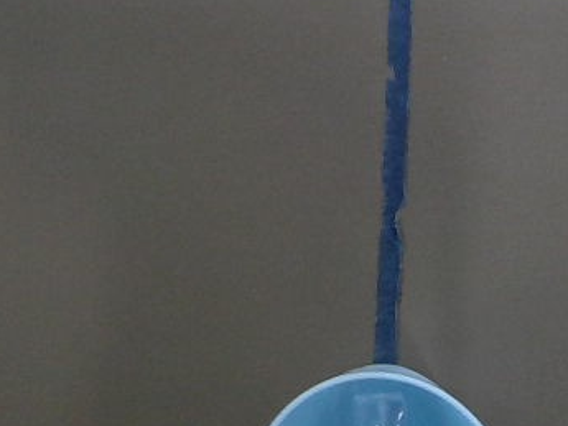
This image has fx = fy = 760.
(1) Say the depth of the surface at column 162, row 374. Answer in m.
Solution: 0.318 m
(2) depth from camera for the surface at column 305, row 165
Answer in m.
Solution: 0.311 m
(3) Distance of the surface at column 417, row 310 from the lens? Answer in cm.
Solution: 30.2 cm
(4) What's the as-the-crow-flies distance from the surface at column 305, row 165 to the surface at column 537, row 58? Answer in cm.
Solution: 10.4 cm
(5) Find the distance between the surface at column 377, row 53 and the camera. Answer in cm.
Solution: 30.8 cm
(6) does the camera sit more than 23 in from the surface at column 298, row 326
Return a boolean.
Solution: False
